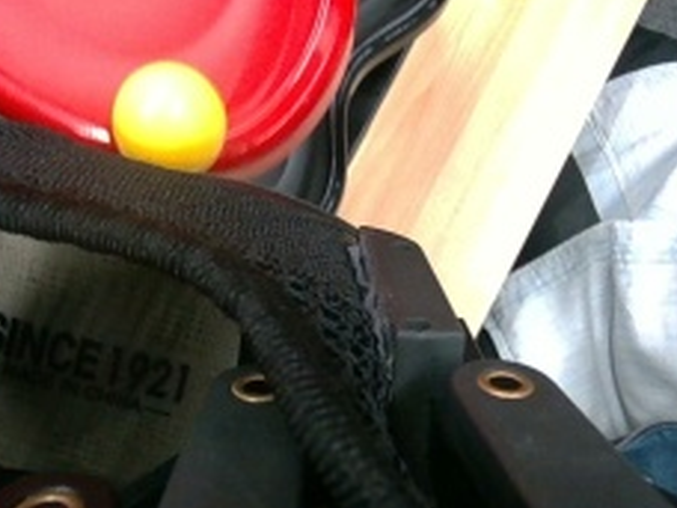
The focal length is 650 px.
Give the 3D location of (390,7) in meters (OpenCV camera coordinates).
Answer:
(0.033, -0.158, 0.429)

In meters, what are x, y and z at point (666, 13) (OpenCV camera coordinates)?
(0.547, -0.401, 1.135)

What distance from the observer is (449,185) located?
1.699 ft

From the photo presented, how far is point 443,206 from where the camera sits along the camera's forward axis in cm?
51.6

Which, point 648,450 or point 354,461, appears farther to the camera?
point 648,450

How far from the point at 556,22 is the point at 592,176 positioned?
138 mm

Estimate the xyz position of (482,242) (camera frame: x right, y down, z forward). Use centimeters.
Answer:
(11.1, -0.8, 51.2)

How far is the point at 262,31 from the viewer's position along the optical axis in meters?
0.213

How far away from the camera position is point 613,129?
1.949 ft

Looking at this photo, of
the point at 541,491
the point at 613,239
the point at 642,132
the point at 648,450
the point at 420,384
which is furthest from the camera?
the point at 642,132

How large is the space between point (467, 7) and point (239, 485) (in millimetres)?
535

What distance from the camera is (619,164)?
58.4 cm

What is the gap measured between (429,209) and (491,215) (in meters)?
0.049

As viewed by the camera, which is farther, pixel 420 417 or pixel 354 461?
pixel 420 417

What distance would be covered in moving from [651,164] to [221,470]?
0.582m

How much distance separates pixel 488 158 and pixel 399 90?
0.293 ft

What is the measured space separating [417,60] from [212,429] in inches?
19.53

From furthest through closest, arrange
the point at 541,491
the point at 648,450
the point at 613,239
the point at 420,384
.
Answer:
the point at 613,239 > the point at 648,450 > the point at 420,384 > the point at 541,491

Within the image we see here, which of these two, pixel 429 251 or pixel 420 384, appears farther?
pixel 429 251

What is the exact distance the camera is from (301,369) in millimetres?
75

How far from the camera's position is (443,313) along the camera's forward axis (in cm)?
9.1

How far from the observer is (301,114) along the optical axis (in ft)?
0.693

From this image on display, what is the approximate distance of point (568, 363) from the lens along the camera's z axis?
553 millimetres
